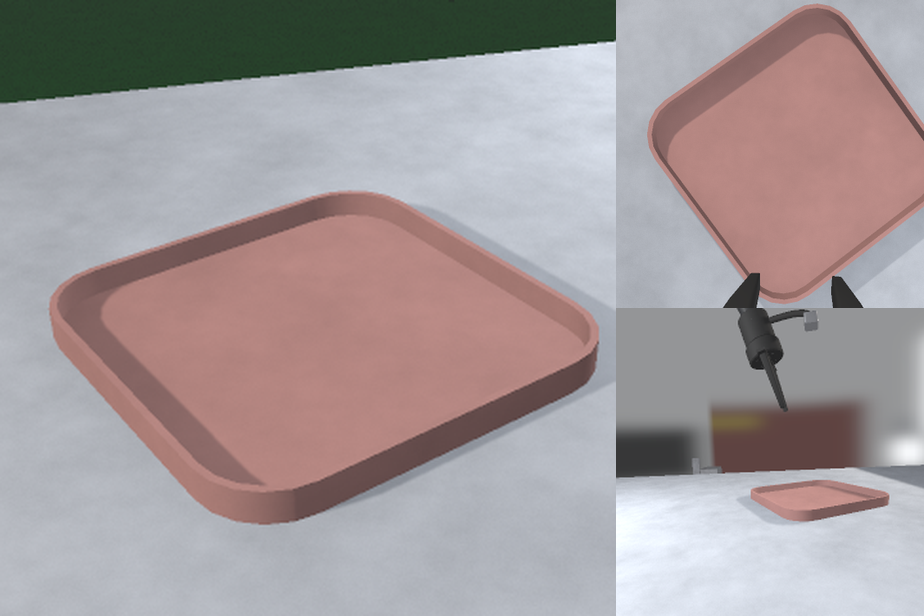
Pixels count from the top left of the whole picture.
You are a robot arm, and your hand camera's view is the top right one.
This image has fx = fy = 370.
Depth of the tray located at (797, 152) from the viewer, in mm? That's 356 millimetres.
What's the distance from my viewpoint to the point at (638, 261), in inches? Around 14.1 inches.
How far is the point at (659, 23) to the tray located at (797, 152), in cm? They're about 18.2 centimetres apart.
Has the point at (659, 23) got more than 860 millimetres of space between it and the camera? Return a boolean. false
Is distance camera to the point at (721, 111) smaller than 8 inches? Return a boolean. false
